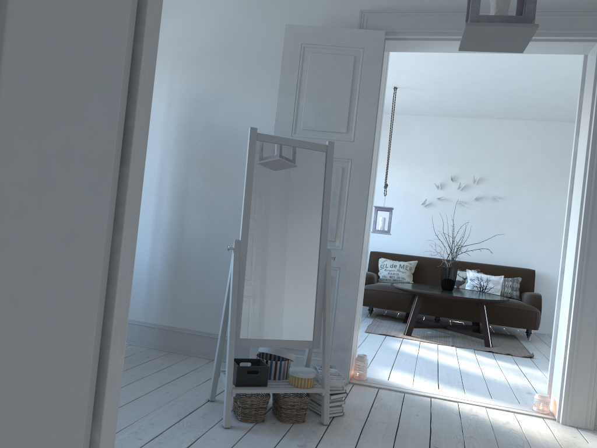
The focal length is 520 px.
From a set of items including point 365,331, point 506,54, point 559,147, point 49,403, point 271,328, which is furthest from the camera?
point 559,147

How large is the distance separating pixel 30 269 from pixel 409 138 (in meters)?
7.11

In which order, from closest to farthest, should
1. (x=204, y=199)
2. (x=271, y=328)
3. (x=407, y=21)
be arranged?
1. (x=271, y=328)
2. (x=407, y=21)
3. (x=204, y=199)

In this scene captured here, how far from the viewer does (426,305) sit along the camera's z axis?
625 cm

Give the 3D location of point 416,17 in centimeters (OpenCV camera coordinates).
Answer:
(77, -141, 337)

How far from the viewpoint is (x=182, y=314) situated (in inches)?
150

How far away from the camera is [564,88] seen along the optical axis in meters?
5.52

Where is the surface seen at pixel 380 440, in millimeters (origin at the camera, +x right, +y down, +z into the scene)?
(402, 1009, 2520)

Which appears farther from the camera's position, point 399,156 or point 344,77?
point 399,156

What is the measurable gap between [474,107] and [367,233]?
3.85 m

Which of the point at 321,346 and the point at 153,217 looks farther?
the point at 153,217

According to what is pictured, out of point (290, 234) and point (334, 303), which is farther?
point (334, 303)

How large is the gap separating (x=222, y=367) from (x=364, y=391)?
964 millimetres

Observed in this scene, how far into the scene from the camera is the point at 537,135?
272 inches

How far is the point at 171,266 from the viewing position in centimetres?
384

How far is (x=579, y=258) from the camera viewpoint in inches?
122

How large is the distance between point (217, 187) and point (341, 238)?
1012 mm

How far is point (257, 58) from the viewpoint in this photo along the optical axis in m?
3.71

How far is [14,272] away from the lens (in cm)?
60

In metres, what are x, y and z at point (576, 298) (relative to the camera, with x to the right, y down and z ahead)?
(1.67, 0.39, 3.09)

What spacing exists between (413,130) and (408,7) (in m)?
3.98

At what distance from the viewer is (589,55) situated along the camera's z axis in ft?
10.9

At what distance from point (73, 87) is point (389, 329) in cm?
541
